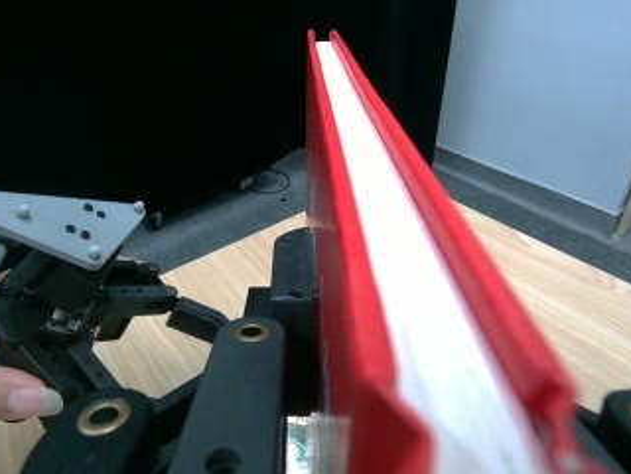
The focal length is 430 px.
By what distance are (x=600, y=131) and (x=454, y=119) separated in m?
0.527

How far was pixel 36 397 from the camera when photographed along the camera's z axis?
192 mm

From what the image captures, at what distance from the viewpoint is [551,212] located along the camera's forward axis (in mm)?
1540

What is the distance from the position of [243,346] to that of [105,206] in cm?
18.1

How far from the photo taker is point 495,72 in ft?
4.909

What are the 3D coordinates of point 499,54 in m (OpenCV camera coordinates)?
(0.618, -0.613, 1.456)

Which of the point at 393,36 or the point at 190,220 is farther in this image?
the point at 190,220

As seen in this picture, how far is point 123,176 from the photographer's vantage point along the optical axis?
4.259 ft

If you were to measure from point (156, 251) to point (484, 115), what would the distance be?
4.288ft

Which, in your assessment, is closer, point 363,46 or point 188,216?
point 363,46

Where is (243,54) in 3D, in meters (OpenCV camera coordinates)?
(-0.233, -0.587, 1.366)

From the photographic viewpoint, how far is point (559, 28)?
4.213 feet

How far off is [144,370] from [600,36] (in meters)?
1.433

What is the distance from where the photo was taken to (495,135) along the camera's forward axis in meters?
1.605

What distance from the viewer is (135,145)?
4.181 ft

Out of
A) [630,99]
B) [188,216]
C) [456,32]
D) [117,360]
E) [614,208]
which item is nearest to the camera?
[117,360]

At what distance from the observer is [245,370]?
6.5 centimetres
